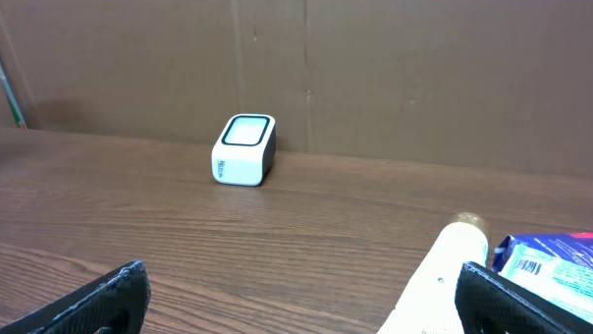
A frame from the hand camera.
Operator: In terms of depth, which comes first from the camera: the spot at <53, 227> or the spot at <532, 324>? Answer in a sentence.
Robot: Between the spot at <53, 227> and the spot at <532, 324>, the lens is nearest to the spot at <532, 324>.
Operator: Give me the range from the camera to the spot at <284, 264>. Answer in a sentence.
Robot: The spot at <284, 264> appears at a camera distance of 36.9 cm.
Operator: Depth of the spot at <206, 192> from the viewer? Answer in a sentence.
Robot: From the lens, the spot at <206, 192> is about 52.8 cm away.
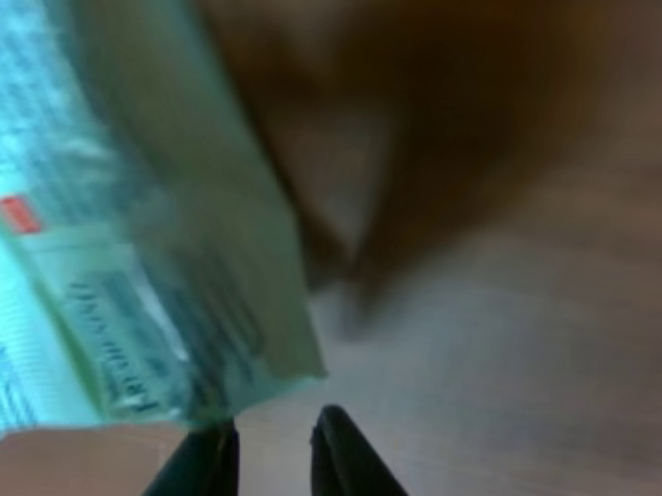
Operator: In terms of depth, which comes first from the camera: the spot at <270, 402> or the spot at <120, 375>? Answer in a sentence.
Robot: Between the spot at <270, 402> and the spot at <120, 375>, the lens is nearest to the spot at <120, 375>.
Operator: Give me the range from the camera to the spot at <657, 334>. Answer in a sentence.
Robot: The spot at <657, 334> appears at a camera distance of 9.7 cm.
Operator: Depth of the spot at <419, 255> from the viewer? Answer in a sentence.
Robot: From the lens, the spot at <419, 255> is about 9.4 cm away.
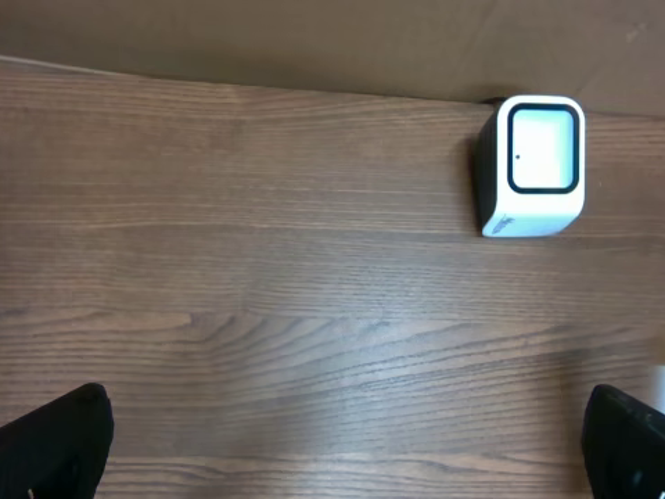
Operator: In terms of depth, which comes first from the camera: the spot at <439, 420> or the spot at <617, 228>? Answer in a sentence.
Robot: Between the spot at <439, 420> and the spot at <617, 228>, the lens is nearest to the spot at <439, 420>.
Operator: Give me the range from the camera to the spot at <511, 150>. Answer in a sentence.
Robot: The spot at <511, 150> appears at a camera distance of 41.5 cm.
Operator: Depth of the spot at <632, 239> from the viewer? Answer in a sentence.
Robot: From the lens, the spot at <632, 239> is about 48.6 cm away.
